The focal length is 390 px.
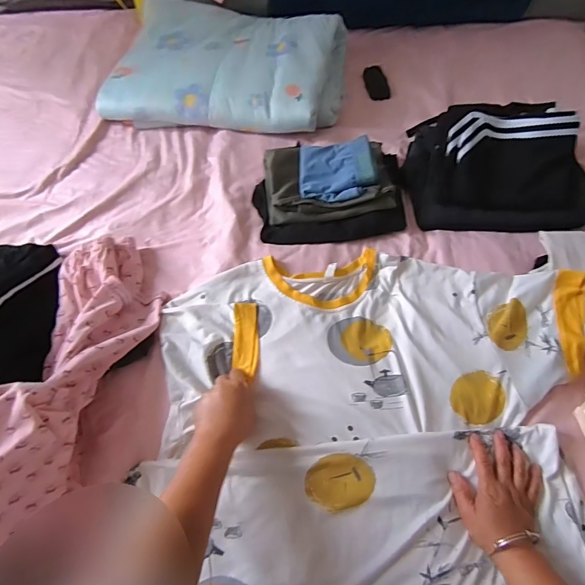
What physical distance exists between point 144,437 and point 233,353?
0.576 feet

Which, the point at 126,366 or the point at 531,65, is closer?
the point at 126,366

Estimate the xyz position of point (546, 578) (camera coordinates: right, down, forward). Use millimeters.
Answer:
(287, 322, 390)

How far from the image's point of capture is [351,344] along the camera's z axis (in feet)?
2.008

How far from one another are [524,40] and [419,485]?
3.793 feet

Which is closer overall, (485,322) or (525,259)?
(485,322)

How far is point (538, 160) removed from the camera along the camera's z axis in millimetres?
693

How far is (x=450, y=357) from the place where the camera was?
0.584 m

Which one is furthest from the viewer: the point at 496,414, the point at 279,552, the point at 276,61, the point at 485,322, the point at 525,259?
the point at 276,61

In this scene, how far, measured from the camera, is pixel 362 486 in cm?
49.5

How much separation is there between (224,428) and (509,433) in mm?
409

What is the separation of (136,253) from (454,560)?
2.270ft

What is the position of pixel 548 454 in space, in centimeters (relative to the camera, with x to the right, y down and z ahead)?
(36.0, 22.8, 50.3)

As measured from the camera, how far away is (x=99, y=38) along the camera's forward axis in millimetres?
1191

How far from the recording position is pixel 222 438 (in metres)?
0.470

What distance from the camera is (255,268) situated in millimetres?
690

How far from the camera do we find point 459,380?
56.5 centimetres

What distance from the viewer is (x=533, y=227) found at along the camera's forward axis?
71.2 centimetres

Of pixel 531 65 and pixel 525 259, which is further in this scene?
pixel 531 65

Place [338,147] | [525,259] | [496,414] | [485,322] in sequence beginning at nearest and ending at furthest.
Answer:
[496,414] < [485,322] < [525,259] < [338,147]

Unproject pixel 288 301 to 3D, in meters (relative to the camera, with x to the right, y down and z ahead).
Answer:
(-0.006, 0.017, 0.651)

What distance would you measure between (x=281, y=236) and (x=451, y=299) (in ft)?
1.067

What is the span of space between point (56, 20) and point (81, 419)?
1218 mm
